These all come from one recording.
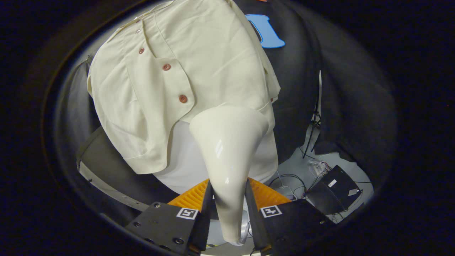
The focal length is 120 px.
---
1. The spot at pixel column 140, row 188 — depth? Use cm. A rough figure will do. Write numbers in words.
Twenty-three centimetres.
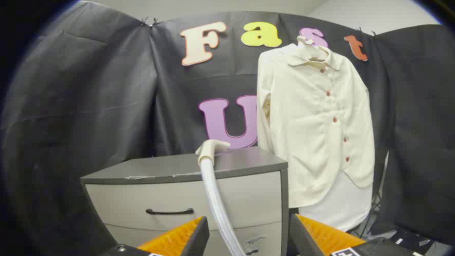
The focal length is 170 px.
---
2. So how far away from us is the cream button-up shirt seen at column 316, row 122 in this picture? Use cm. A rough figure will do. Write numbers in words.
Fifty-two centimetres.
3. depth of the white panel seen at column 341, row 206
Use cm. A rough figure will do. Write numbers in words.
Fifty centimetres.
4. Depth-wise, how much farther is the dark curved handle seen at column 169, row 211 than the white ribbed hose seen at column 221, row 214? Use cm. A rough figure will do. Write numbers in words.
Eight centimetres.
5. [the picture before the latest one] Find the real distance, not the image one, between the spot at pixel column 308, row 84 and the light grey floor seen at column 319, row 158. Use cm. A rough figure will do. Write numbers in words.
Eighty-one centimetres.
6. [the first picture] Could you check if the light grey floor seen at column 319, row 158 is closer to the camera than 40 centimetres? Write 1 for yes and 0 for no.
0
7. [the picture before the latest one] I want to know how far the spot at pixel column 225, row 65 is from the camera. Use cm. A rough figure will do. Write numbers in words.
Seventeen centimetres.
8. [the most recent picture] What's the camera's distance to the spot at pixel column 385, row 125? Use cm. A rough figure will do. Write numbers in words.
Seventy-eight centimetres.
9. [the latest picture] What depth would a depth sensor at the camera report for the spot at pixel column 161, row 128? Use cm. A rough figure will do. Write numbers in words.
Eighty-eight centimetres.
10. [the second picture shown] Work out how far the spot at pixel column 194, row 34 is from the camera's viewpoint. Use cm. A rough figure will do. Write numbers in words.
Ninety centimetres.
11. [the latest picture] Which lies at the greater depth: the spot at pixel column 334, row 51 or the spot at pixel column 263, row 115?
The spot at pixel column 334, row 51.
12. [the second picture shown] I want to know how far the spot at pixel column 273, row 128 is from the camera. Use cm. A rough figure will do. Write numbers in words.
Fifty-four centimetres.
